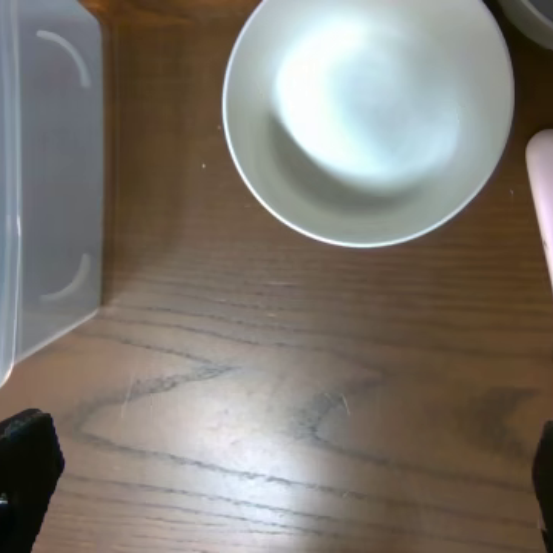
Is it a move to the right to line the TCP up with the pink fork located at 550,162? yes
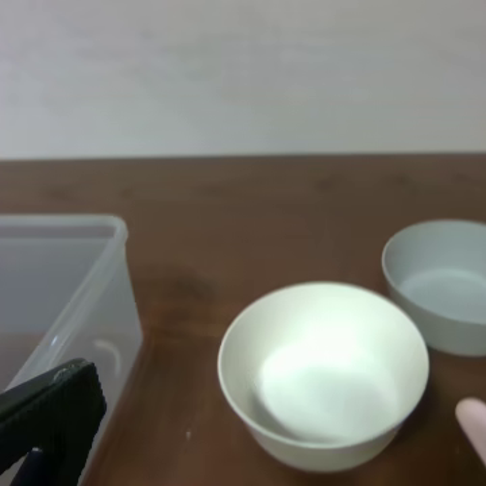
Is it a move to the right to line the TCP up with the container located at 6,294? no
